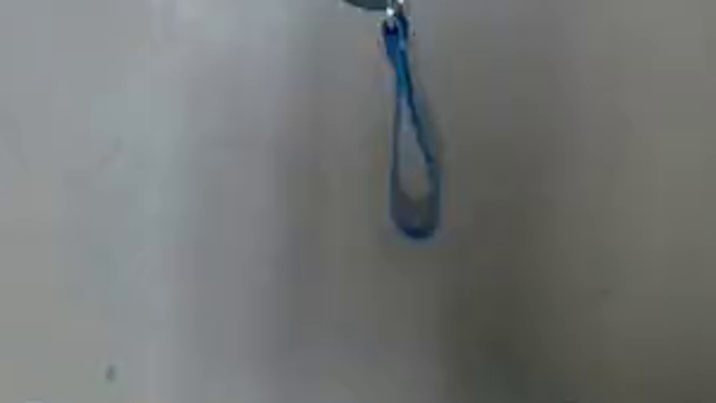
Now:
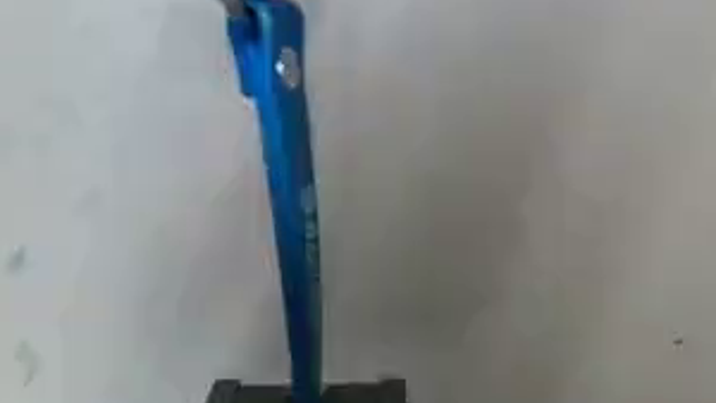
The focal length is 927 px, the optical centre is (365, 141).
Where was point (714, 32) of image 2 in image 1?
[557, 69]
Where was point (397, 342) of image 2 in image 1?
[397, 358]
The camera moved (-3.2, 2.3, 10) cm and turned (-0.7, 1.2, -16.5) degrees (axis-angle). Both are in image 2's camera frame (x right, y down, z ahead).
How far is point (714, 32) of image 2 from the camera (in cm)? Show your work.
Match in image 1: (557, 69)
Lens distortion: small
With the camera's turn undone = (557, 69) rotated by (0.7, -1.2, 16.5) degrees = (551, 113)
Parallax in x = 551 − 714 = -163 px
Pixels from centre = 551 − 365 = 186 px
Depth = (focal length × move right − pixels from centre × move ahead) / parallax = (927 × (-3.2) − 186 × 10) / (-163) = (-2966.4 − 1860) / (-163) = -4826.4 / (-163) = 29.6 cm
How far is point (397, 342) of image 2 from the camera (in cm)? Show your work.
Match in image 1: (397, 358)
Lens distortion: small
With the camera's turn undone = (397, 358) rotated by (0.7, -1.2, 16.5) degrees = (317, 344)
Parallax in x = 317 − 397 = -80 px
Pixels from centre = 317 − 365 = -48 px
Depth = (focal length × move right − pixels from centre × move ahead) / parallax = (927 × (-3.2) − (-48) × 10) / (-80) = (-2966.4 − (-480)) / (-80) = -2486.4 / (-80) = 31.1 cm
